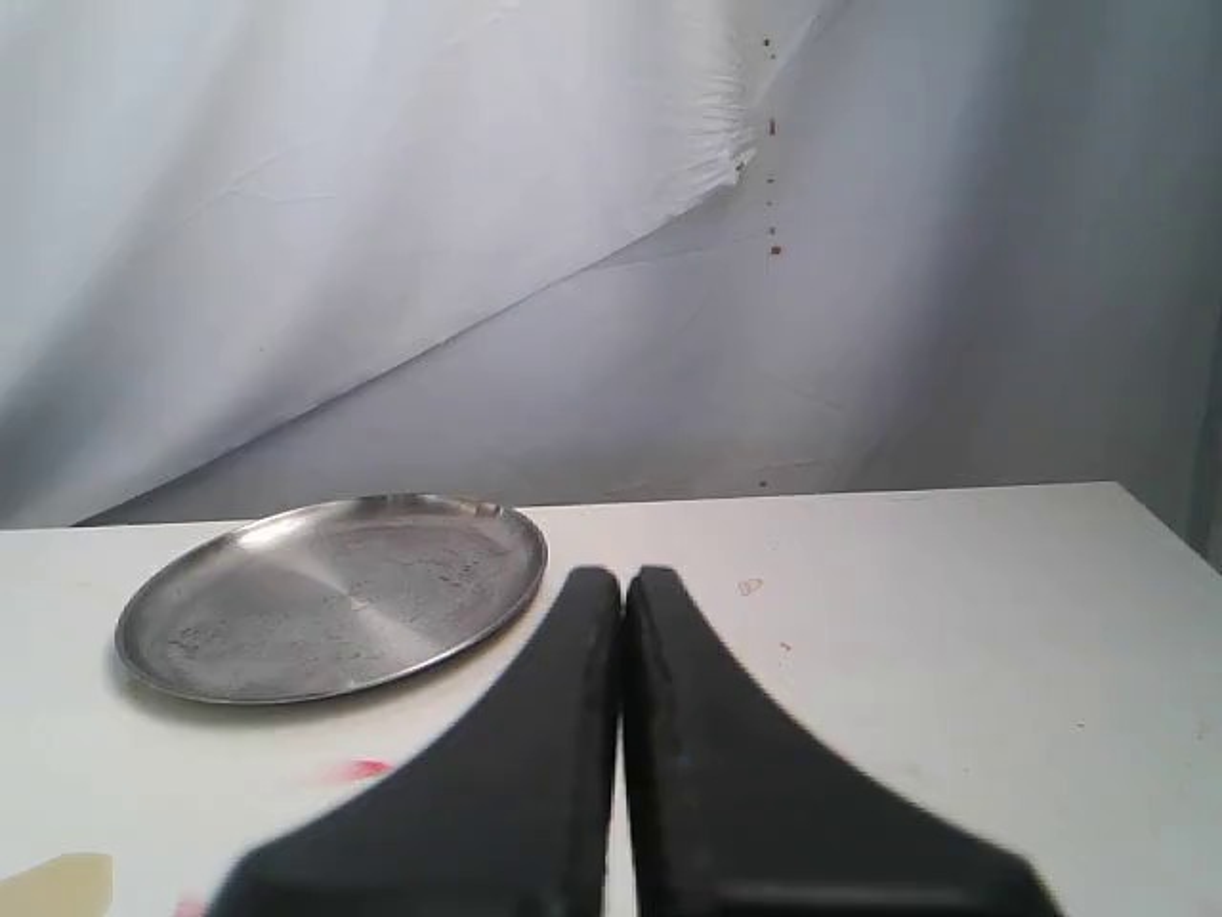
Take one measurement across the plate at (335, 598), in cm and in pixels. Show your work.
Actual size ~ 26.7 cm
Edges: (118, 652), (545, 545)
Size in the image = sqrt((545 - 118)**2 + (652 - 545)**2) = 440 px
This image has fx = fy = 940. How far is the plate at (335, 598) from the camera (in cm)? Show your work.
Distance = focal length * actual size / size in the image = 940 * 26.7 / 440 = 57.0 cm
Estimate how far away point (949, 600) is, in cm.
58.3
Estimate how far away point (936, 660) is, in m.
0.52
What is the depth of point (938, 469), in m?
1.04
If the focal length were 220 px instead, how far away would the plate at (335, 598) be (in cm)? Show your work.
Distance = focal length * actual size / size in the image = 220 * 26.7 / 440 = 13.3 cm
